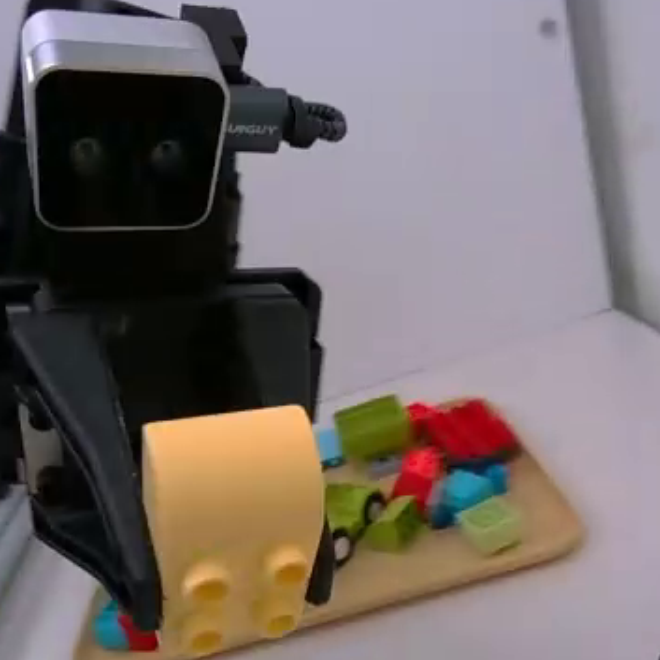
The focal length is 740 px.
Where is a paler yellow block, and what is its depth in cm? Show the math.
Location: (230, 481)
Edges: (154, 541), (322, 520)
Size in pixels = √((322 - 154)² + (541 - 520)²) = 169 px
Physical size ≈ 3.2 cm
Depth = focal length × physical size / size in pixels = 740 × 3.2 / 169 = 14.0 cm
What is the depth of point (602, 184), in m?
0.777
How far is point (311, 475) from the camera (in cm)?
13.9
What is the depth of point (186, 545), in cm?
13.3
